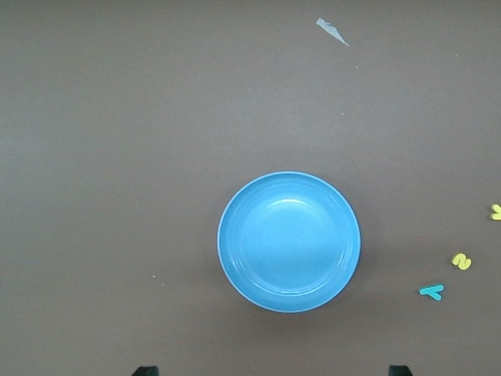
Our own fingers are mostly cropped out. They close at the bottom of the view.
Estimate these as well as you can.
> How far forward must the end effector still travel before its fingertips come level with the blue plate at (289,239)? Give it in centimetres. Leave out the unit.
39.4
